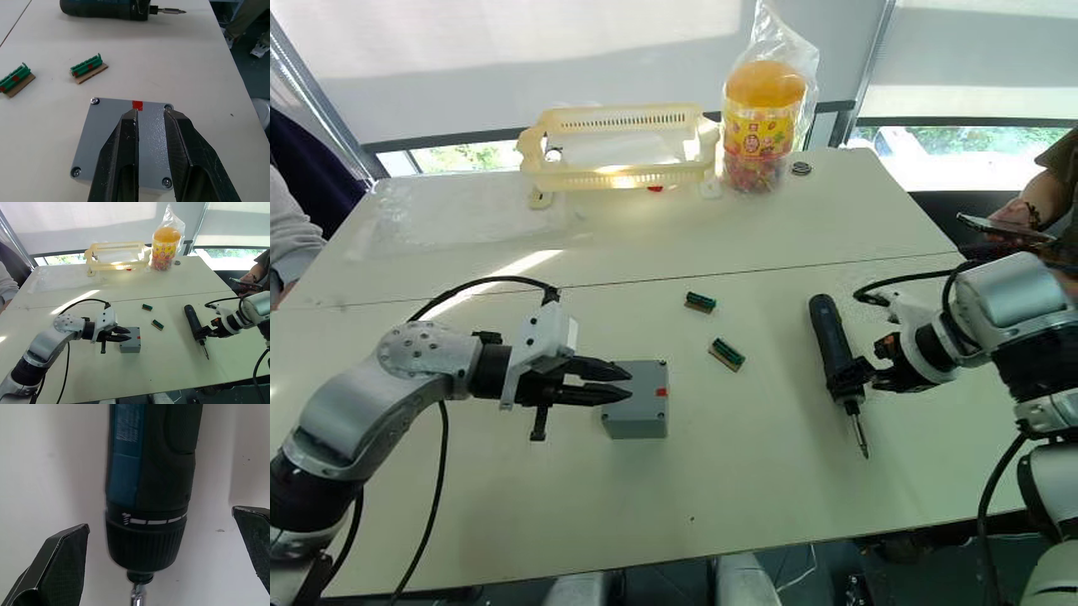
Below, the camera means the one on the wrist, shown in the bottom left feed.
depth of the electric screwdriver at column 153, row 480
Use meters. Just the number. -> 0.084
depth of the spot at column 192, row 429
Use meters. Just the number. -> 0.079
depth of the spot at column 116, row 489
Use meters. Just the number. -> 0.090
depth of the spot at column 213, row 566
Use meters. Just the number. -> 0.113
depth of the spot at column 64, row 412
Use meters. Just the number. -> 0.117
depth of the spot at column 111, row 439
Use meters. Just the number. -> 0.085
